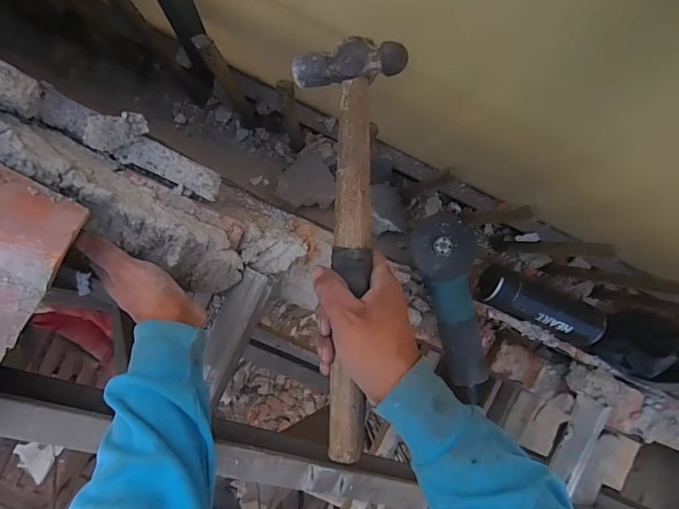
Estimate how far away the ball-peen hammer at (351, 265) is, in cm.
34.0
